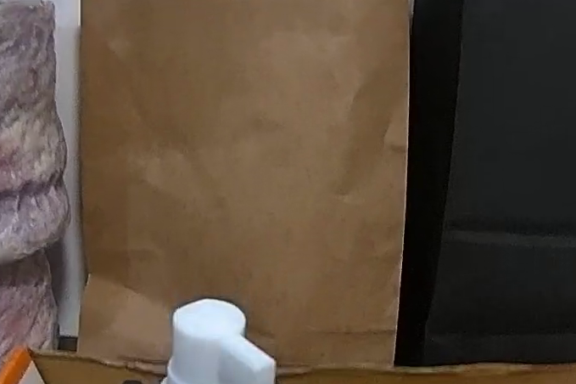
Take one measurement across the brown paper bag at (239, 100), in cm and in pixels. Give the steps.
Real size ≈ 20.2 cm
Endpoints: (79, 97), (406, 104)
Apparent size = √((406 − 79)² + (104 − 97)²) = 327 px
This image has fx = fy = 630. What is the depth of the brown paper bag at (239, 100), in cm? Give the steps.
Distance = focal length × real size ÷ apparent size = 630 × 20.2 ÷ 327 = 38.9 cm
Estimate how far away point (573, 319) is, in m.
0.34
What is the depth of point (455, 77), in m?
0.31
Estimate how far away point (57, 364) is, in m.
0.31
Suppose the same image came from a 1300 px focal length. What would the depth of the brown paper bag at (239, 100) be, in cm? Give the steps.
Distance = focal length × real size ÷ apparent size = 1300 × 20.2 ÷ 327 = 80.3 cm
